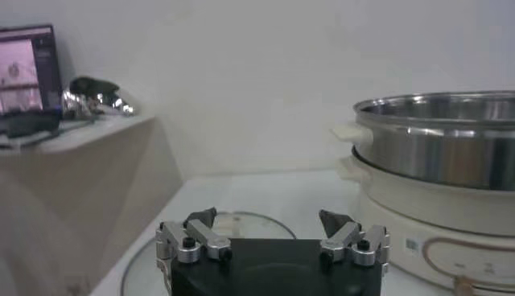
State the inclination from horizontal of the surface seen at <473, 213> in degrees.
89 degrees
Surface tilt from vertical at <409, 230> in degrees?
2 degrees
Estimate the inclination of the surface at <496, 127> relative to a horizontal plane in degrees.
73 degrees
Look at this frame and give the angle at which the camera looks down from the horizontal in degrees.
16 degrees
